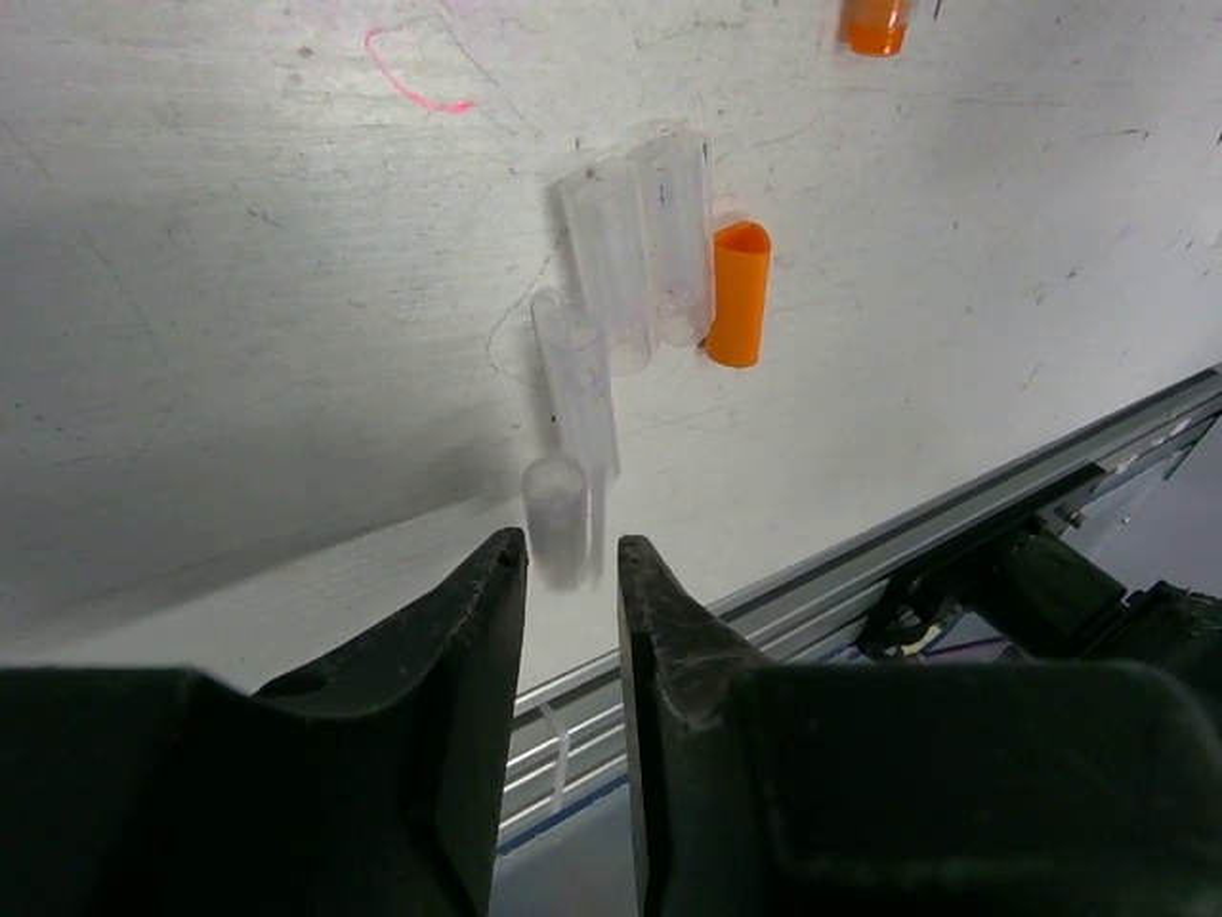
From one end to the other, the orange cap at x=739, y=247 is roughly 3.1 cm.
